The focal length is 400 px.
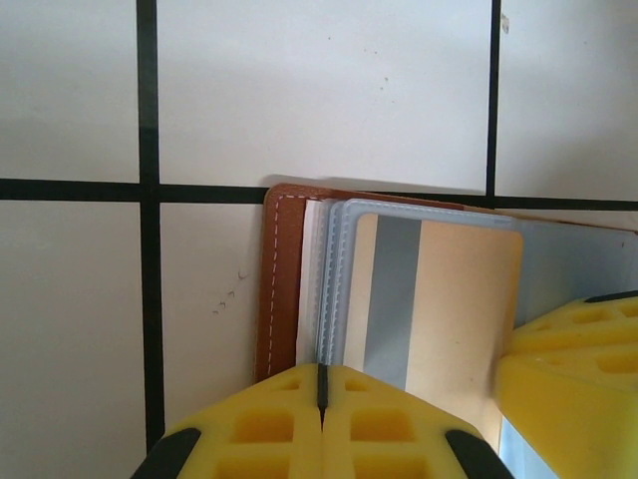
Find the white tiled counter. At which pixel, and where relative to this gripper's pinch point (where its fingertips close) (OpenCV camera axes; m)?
[319,90], offset (-0.001, -0.072, 0.004)

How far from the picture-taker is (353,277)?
95 mm

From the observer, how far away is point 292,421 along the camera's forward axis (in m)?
0.07

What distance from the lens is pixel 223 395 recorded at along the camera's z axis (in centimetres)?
9.2

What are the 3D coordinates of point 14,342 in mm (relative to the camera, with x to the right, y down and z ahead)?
(-58, 19, 75)

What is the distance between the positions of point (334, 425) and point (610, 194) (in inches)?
5.86

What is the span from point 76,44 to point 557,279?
14.8 cm

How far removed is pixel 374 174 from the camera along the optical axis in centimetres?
10.6

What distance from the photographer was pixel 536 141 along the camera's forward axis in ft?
0.43

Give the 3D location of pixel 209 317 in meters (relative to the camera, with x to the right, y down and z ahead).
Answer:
(-0.025, 0.017, 0.090)

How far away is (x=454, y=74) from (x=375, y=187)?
4.3 centimetres

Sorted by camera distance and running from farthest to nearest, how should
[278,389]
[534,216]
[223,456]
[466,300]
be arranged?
1. [534,216]
2. [466,300]
3. [278,389]
4. [223,456]

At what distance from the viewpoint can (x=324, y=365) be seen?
0.294 ft

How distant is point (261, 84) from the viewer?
92 millimetres

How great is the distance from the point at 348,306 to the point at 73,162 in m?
0.07

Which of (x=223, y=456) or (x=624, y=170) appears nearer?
(x=223, y=456)

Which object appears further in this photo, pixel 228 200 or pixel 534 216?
pixel 534 216

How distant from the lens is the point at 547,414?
3.77 inches
